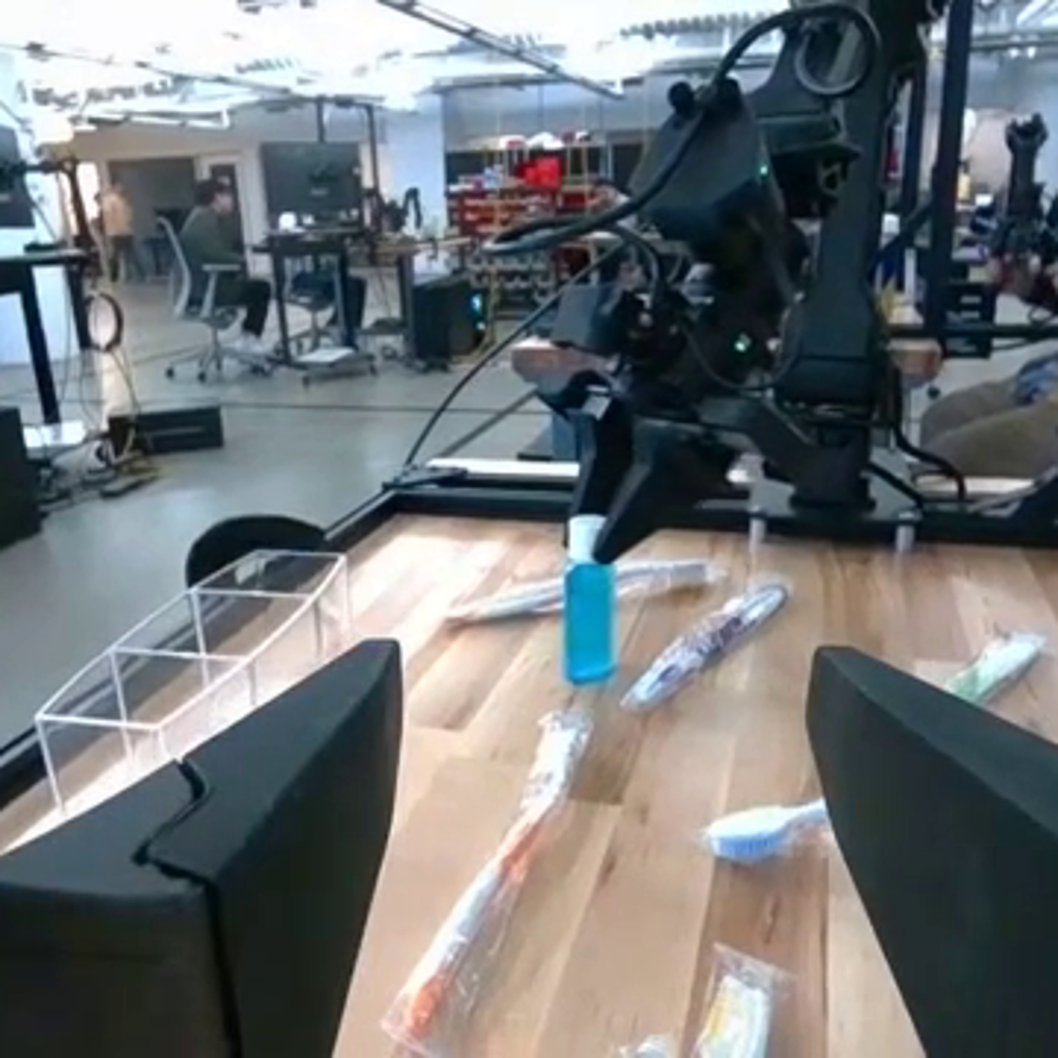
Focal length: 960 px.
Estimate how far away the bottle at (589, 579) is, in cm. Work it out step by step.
Real size ≈ 9.3 cm
Edge pixels: (589, 515), (589, 683)
Size in the image = 683 − 515 = 168 px
Depth = focal length × real size / size in the image = 960 × 9.3 / 168 = 53.1 cm
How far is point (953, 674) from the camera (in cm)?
52.9
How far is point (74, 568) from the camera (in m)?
3.21
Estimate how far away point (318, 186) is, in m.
4.83
